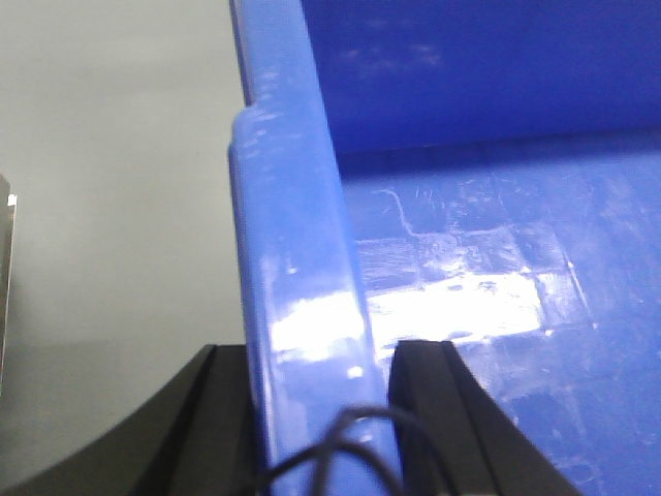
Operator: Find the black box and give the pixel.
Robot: I can't spot any black box.
Operator: Find a blue bin and give the pixel.
Robot: (485, 258)
Operator: The surface at (491, 156) — depth, in centimeters?
Robot: 32.2 cm
